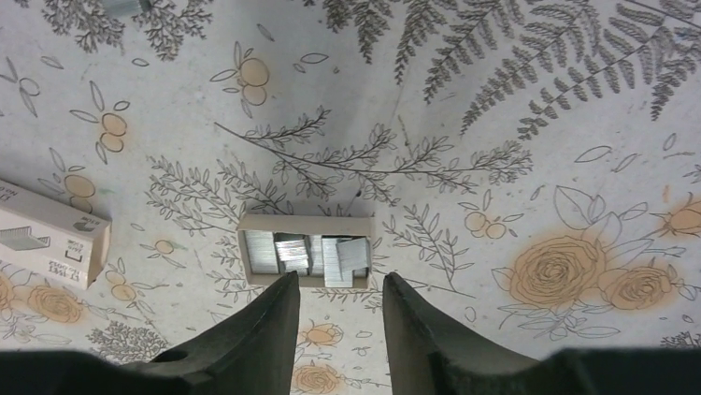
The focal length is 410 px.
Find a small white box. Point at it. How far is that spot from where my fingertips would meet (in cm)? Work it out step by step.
Where the fingertips would meet: pixel (339, 279), depth ≈ 14.9 cm
Small white box: pixel (22, 228), depth ≈ 16.7 cm
Ahead = object depth − fingertip depth = 16.7 − 14.9 = 1.8 cm
Right of the fingertips ≈ -13.2 cm
Down from the fingertips ≈ -1.8 cm
Distance = √(ahead² + right² + down²) = √(1.8² + (-13.2)² + (-1.8)²) = 13.4 cm
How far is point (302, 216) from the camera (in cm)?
17.3
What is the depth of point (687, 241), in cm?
17.0
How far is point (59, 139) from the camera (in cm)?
16.1
